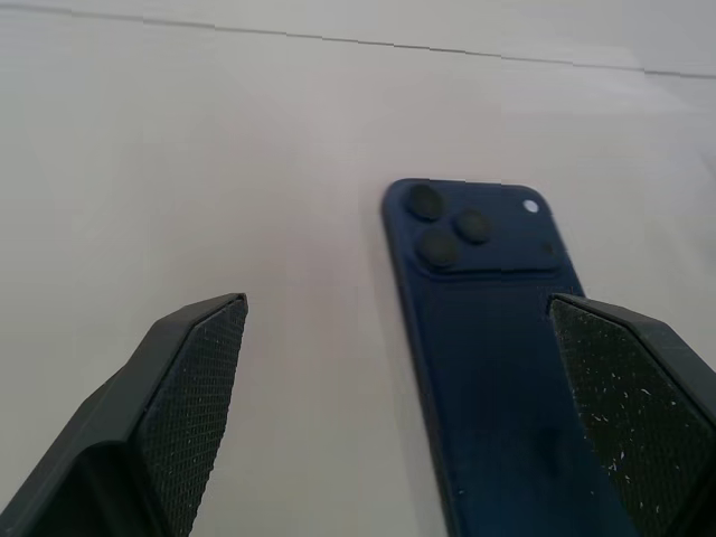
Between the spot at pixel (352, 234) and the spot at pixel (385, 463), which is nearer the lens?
The spot at pixel (385, 463).
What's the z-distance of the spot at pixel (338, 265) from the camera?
16.3 cm.
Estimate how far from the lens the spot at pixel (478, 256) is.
17.2 cm.
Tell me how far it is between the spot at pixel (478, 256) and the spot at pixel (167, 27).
17.0 cm.
